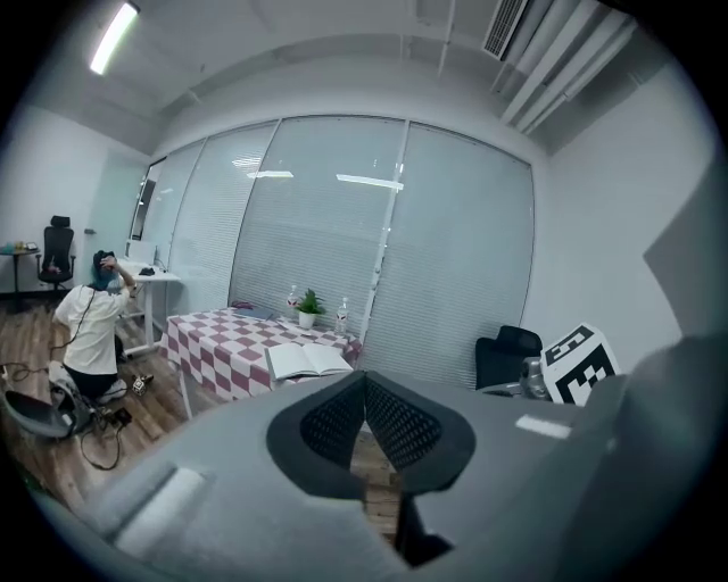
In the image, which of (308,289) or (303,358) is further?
(308,289)

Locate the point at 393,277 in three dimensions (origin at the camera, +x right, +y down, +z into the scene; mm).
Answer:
(182, -74, 1054)

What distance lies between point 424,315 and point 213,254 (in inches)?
67.75

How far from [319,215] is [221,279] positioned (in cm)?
95.2

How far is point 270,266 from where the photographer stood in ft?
3.680

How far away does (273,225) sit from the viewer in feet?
3.645

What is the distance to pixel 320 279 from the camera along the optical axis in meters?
1.094

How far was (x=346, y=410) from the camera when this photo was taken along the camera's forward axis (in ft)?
0.279

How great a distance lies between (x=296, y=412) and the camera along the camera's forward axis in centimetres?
6.1

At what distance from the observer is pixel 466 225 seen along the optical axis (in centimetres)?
99.9

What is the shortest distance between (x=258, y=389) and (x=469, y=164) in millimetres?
1768

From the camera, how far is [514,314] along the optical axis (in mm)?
984

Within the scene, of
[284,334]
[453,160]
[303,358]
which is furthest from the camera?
[453,160]

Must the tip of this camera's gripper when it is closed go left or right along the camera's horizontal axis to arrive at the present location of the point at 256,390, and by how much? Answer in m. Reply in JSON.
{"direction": "left", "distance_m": 0.380}

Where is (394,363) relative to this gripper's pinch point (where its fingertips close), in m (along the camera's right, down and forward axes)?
(0.191, 0.428, 0.956)

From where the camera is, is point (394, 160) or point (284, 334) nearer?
point (284, 334)

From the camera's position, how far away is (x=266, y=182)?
110.8 cm

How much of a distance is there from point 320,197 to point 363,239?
432mm

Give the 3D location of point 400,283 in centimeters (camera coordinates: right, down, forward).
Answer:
(23.1, -3.8, 105.2)

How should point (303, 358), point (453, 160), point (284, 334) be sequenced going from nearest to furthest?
1. point (303, 358)
2. point (284, 334)
3. point (453, 160)

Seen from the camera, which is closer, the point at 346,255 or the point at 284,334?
the point at 284,334

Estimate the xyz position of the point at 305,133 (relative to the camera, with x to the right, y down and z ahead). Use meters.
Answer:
(-0.472, -1.272, 1.071)

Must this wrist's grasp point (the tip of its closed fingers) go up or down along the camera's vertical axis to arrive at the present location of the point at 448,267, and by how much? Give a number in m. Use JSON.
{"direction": "up", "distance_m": 0.194}

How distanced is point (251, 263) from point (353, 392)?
1.349m

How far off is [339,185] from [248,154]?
0.992m

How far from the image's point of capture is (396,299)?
1056 mm

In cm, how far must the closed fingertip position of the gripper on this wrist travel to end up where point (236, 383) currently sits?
68.3
